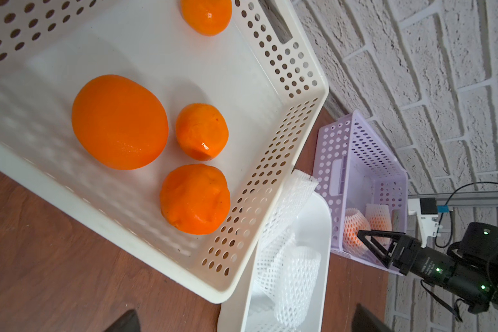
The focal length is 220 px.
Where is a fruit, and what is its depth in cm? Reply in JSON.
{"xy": [201, 131], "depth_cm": 23.7}
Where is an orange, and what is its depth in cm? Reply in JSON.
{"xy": [120, 124], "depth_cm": 17.9}
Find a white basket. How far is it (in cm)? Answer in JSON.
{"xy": [127, 35], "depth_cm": 23.6}
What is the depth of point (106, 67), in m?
0.222
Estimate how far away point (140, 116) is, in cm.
18.9
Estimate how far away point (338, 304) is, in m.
0.490
